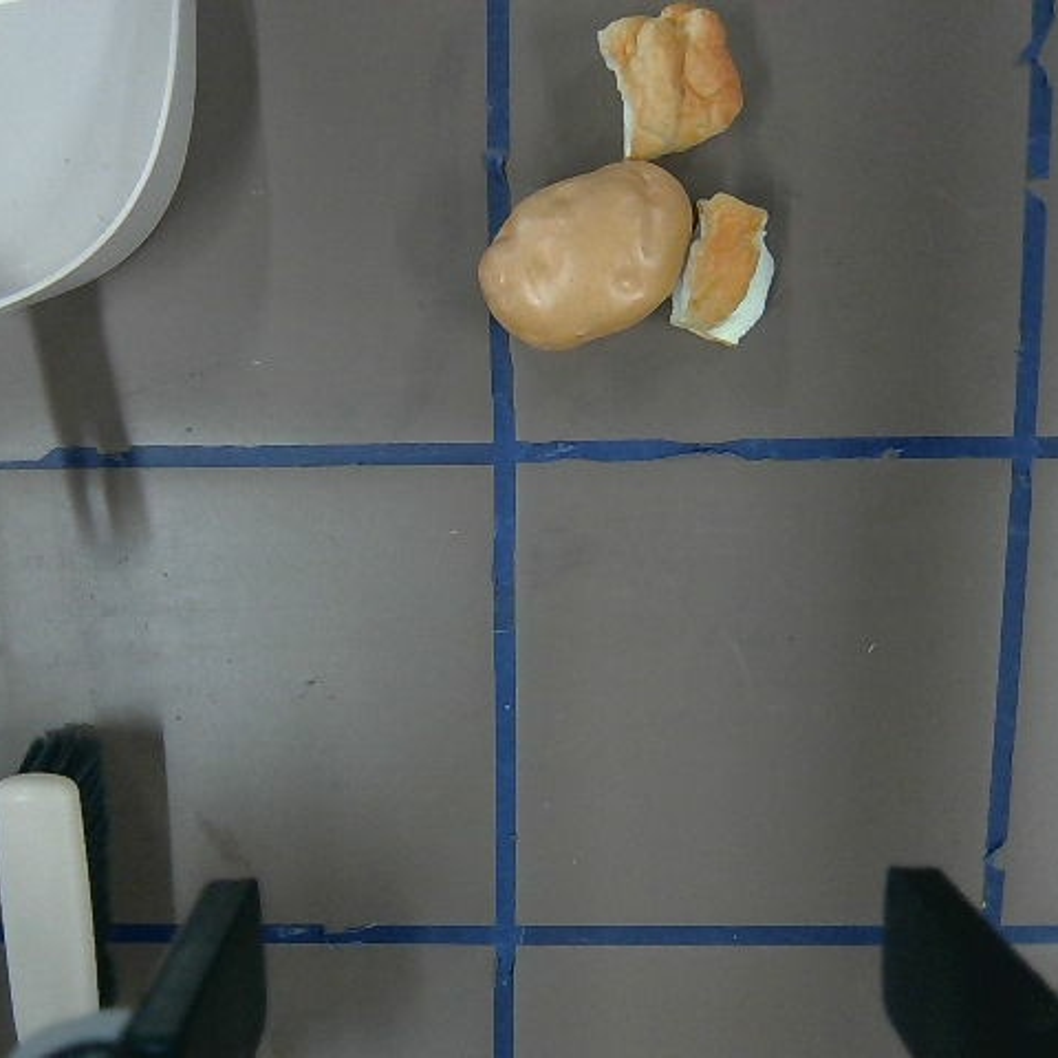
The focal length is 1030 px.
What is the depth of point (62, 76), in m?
0.456
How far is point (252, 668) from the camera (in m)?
0.493
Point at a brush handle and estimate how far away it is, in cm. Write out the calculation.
Location: (40, 860)
Endpoints: (3, 909), (89, 900)
Size in the image = √((89 − 3)² + (909 − 900)²) = 86 px
True size ≈ 3.7 cm
Distance = focal length × true size ÷ size in the image = 1030 × 3.7 ÷ 86 = 44.3 cm
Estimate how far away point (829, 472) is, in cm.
47.3
